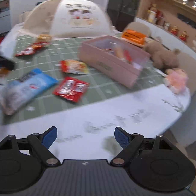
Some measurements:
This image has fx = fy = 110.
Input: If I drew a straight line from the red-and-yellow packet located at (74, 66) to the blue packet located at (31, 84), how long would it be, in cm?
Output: 13.8 centimetres
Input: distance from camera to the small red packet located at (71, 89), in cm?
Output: 28.2 centimetres
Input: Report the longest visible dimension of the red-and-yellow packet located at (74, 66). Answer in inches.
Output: 3.3 inches
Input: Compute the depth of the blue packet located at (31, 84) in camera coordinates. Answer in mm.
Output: 269 millimetres
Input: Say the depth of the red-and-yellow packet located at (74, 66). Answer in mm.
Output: 329 millimetres
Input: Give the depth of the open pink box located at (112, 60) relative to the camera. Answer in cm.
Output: 30.4 centimetres
